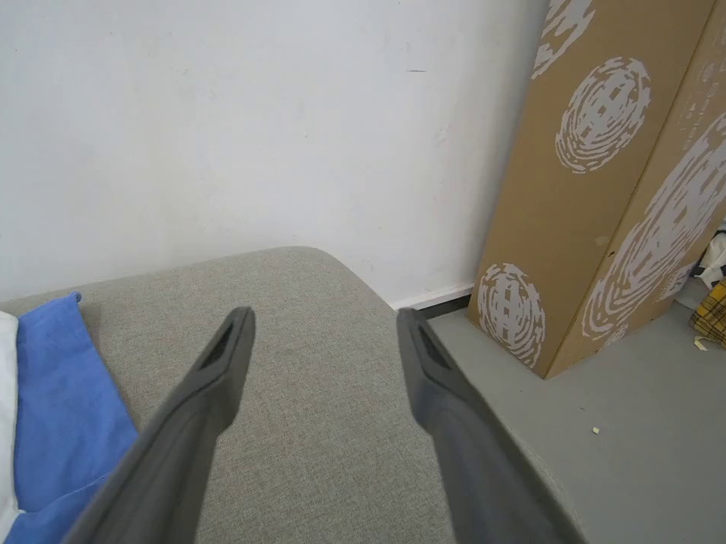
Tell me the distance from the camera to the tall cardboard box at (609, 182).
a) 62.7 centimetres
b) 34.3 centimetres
a) 62.7 centimetres

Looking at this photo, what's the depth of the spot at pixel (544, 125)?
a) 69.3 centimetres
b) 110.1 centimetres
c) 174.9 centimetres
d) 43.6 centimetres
a) 69.3 centimetres

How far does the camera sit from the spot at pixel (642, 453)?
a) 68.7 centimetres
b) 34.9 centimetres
a) 68.7 centimetres

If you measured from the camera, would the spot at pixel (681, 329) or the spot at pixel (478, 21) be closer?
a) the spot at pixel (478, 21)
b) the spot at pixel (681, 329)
a) the spot at pixel (478, 21)

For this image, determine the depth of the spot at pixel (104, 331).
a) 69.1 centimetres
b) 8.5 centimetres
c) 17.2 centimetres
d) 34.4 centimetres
d) 34.4 centimetres

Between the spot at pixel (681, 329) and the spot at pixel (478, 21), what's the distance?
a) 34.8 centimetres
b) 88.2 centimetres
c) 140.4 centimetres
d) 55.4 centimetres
b) 88.2 centimetres

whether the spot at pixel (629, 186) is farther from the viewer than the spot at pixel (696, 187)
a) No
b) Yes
a) No

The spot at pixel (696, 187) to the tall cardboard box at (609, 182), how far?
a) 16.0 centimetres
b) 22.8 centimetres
b) 22.8 centimetres

